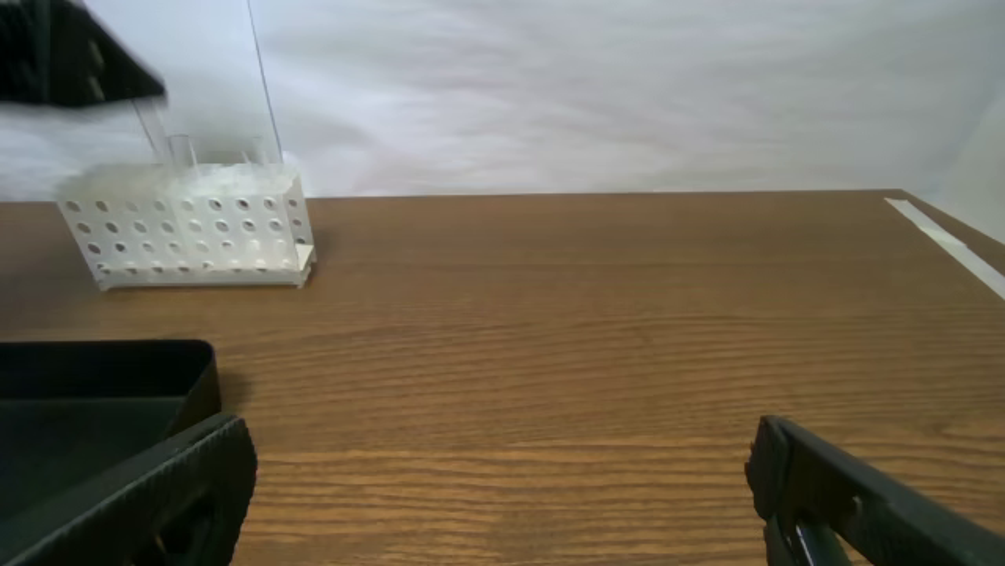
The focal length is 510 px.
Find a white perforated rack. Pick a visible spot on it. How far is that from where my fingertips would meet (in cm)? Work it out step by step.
Where the fingertips would meet: at (505, 440), depth: about 9.8 cm
White perforated rack: at (204, 225), depth: about 42.1 cm
Forward = object depth - fingertip depth = 42.1 - 9.8 = 32.3 cm
Right of the fingertips: about -24.7 cm
Down from the fingertips: about -8.1 cm
Straight-line distance = sqrt(forward^2 + right^2 + down^2) = sqrt(32.3^2 + (-24.7)^2 + (-8.1)^2) = 41.5 cm
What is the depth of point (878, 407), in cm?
33.6
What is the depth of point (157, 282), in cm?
44.7
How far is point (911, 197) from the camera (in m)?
0.637
